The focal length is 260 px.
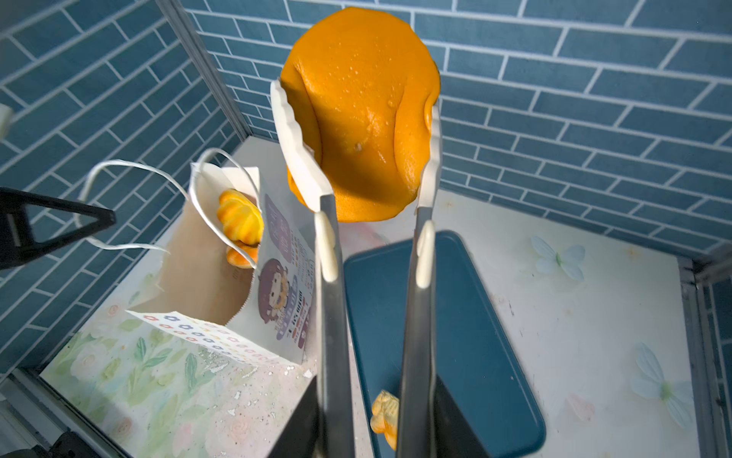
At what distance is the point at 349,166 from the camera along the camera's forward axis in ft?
0.51

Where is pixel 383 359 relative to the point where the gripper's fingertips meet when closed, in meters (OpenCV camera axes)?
(0.021, 0.154, 0.381)

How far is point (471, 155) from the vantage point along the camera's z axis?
0.57 m

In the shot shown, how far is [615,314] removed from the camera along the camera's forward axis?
0.49 meters

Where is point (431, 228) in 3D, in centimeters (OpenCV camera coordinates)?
(2.0, -0.4, 8.9)

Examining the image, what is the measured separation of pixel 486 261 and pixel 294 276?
39.7 cm

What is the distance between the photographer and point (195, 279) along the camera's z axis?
0.36 m

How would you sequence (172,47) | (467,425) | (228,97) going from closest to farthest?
(467,425) < (172,47) < (228,97)

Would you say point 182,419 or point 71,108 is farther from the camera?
point 71,108

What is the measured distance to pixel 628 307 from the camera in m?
0.49

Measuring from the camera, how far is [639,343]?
462mm

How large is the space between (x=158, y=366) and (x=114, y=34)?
2.105 feet

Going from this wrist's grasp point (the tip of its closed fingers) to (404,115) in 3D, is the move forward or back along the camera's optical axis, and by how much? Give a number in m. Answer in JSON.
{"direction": "forward", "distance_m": 0.048}

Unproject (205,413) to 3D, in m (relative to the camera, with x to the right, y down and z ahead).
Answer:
(-0.304, 0.293, 0.467)

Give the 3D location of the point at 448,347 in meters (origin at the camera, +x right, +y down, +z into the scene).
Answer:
(0.139, 0.184, 0.476)

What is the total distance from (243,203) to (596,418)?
64.0cm

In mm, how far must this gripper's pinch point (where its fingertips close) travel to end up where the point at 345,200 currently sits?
98

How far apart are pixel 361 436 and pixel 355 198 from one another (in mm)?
424

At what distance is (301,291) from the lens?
0.45 meters

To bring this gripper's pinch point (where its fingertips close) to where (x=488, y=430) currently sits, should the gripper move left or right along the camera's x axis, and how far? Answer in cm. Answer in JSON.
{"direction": "right", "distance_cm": 18.8}

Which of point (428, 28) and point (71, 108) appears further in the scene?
point (71, 108)

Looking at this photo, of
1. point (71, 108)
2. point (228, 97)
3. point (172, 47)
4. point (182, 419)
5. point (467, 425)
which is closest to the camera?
point (467, 425)

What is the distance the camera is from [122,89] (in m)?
0.57

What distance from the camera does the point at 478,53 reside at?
41.7cm

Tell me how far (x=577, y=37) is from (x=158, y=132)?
87.7 cm

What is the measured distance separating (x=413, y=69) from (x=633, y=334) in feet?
2.01

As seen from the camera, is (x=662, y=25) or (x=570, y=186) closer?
(x=662, y=25)
